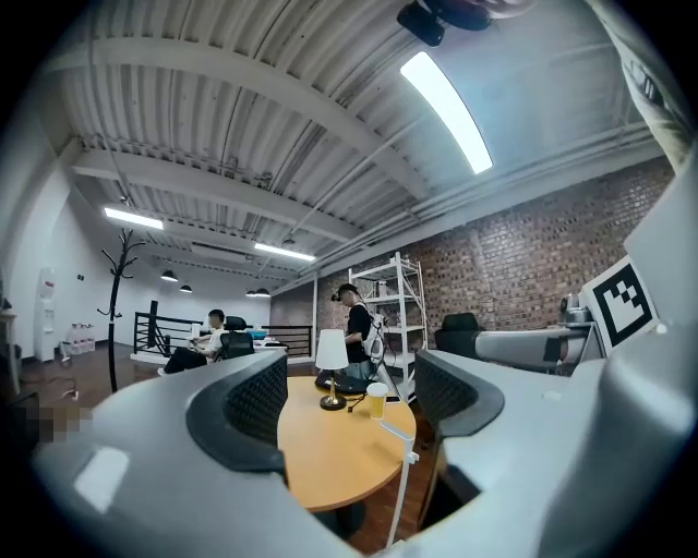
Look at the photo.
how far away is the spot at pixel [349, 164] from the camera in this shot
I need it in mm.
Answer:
1748
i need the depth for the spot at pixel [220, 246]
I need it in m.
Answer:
2.992
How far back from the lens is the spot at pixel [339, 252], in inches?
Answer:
133.3
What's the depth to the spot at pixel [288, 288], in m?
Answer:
5.485
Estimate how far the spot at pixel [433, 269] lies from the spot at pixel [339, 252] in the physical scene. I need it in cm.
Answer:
189.2
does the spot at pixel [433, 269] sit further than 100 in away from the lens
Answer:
No.
